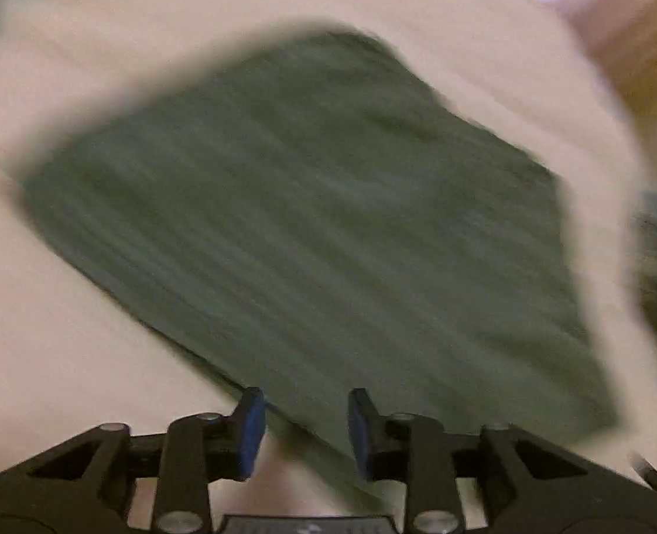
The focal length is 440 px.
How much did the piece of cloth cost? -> The photo can't show that.
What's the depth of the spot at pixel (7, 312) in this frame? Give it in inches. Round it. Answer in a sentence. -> The depth of the spot at pixel (7, 312) is 7 in.
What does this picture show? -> A blurry view of a folded dark green cloth item lying on a pale surface, with the two black jaws of a gripper at the bottom edge.
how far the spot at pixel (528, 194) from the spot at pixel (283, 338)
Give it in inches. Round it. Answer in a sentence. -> From the spot at pixel (528, 194) to the spot at pixel (283, 338) it is 13 in.
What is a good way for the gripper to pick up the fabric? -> Pinch an edge or corner gently.
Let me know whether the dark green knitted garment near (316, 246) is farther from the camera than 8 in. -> Yes.
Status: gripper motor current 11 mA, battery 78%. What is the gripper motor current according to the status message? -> The gripper motor current is 11 mA.
